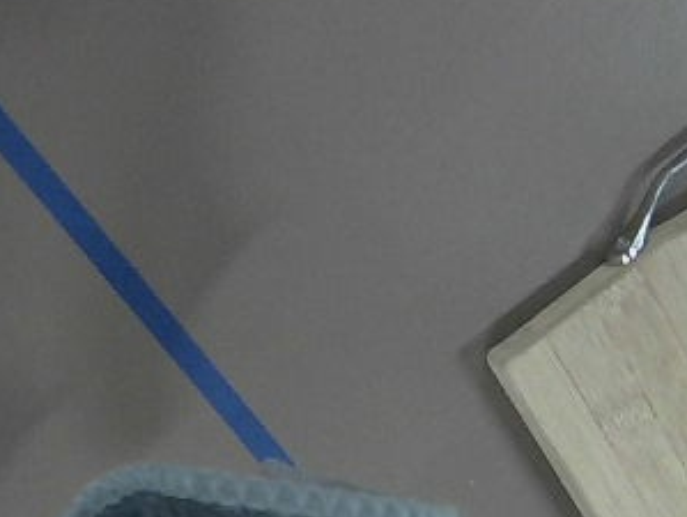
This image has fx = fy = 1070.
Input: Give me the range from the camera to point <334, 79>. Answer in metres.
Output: 0.378 metres
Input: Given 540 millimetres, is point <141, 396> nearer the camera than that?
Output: yes
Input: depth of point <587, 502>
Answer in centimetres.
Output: 43.0 centimetres
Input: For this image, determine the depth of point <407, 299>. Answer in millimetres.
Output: 403 millimetres
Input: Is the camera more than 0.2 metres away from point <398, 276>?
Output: yes
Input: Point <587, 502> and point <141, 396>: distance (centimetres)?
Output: 18.5 centimetres
